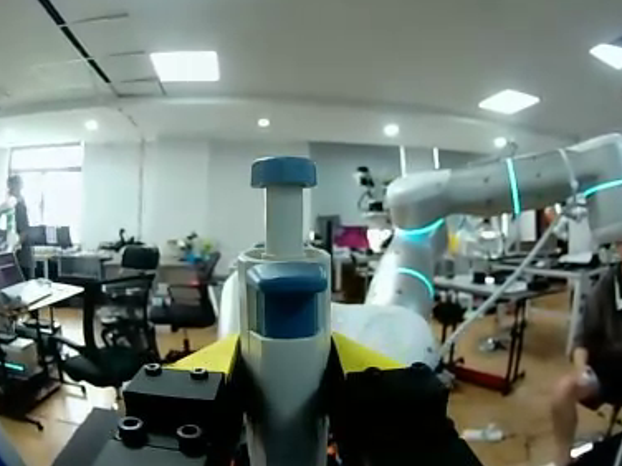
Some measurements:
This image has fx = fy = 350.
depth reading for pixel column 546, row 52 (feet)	7.7
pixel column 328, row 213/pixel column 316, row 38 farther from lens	pixel column 328, row 213
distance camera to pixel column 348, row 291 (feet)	16.9
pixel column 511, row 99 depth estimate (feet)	12.0
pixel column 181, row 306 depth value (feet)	8.4
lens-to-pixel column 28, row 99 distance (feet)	9.4
